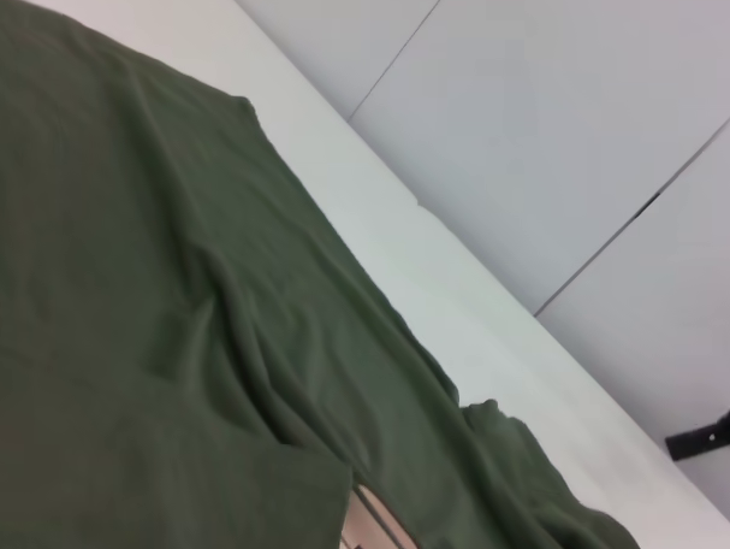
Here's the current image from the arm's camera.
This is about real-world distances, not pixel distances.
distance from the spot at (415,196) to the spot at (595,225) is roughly 24 centimeters
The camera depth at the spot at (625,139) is 87 centimeters.
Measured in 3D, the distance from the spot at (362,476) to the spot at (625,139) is 64 centimeters.
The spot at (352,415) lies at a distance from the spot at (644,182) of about 58 centimeters.
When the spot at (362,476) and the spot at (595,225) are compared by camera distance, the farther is the spot at (595,225).
